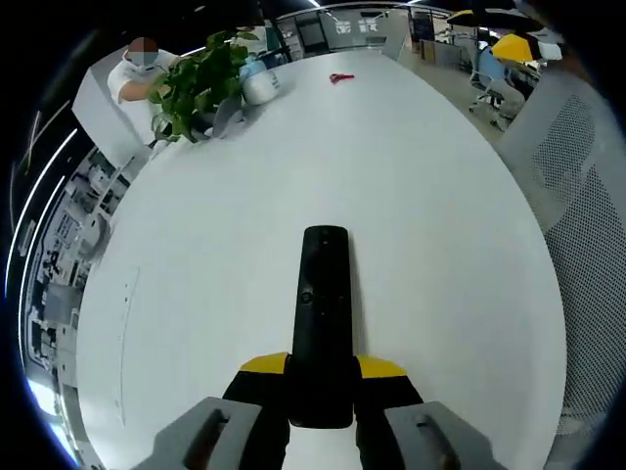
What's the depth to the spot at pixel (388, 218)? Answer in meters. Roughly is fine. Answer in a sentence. Looking through the camera, the spot at pixel (388, 218) is about 0.18 m away.
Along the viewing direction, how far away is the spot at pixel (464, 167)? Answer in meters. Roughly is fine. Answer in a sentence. Seen from the camera, the spot at pixel (464, 167) lies at a depth of 0.19 m.
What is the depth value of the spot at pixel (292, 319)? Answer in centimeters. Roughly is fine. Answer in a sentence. In camera coordinates, the spot at pixel (292, 319) has a depth of 16 cm.
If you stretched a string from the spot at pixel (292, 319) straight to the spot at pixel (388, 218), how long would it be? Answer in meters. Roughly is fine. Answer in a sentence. The segment joining the spot at pixel (292, 319) and the spot at pixel (388, 218) has a length of 0.12 m.
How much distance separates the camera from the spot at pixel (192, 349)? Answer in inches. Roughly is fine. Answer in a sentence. The distance from the camera to the spot at pixel (192, 349) is 6 in.
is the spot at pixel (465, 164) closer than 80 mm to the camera No
